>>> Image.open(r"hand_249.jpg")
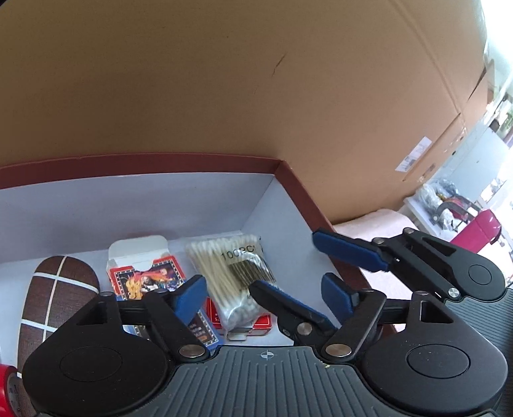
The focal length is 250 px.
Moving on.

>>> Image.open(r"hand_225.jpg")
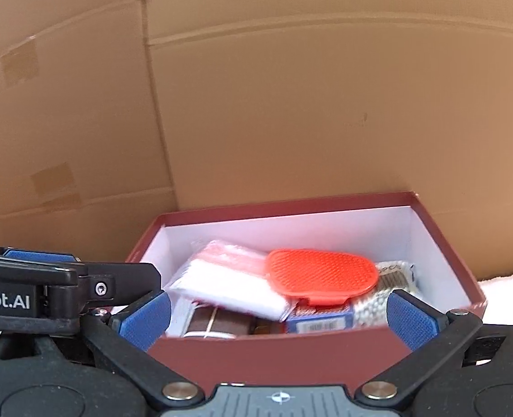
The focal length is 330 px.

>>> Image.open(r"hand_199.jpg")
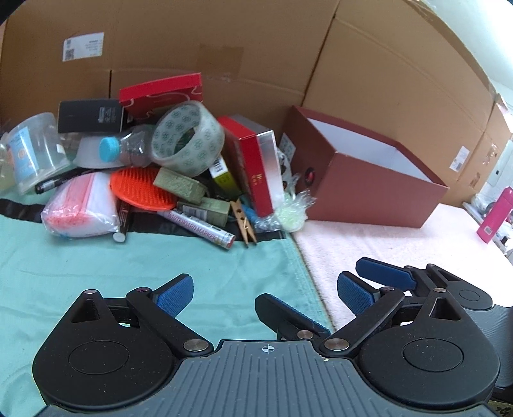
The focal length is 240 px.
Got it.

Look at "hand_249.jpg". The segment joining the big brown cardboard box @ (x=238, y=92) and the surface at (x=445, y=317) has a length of 16.3 centimeters.
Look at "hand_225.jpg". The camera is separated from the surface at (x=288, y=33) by 28.5 centimeters.
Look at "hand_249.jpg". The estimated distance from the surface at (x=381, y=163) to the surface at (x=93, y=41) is 37.5 centimeters.
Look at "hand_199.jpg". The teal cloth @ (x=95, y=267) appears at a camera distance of 17.8 centimeters.
